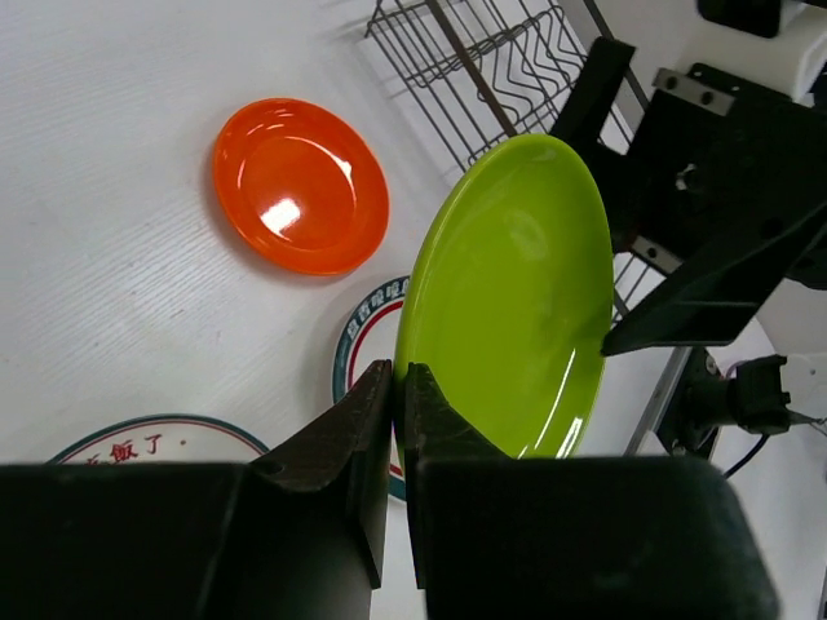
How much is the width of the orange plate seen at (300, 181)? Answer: 5.8 inches
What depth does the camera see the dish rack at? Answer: 16.7 inches
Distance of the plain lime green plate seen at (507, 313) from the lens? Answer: 7.9 inches
